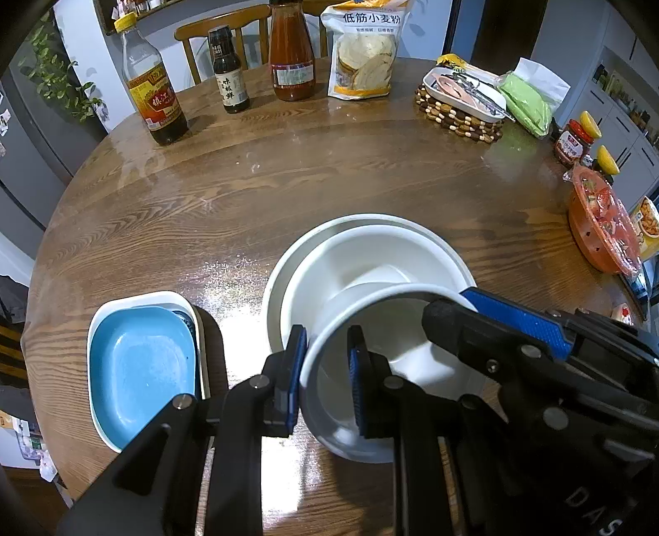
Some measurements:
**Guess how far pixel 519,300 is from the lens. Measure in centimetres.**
approx. 20.6 centimetres

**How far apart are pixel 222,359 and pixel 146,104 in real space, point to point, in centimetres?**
approx. 36.0 centimetres

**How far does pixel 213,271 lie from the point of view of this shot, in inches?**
approx. 8.8 inches

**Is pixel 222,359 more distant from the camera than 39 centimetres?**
no

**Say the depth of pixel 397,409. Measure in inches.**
approx. 2.6 inches

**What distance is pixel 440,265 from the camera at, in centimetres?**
approx. 14.5 centimetres

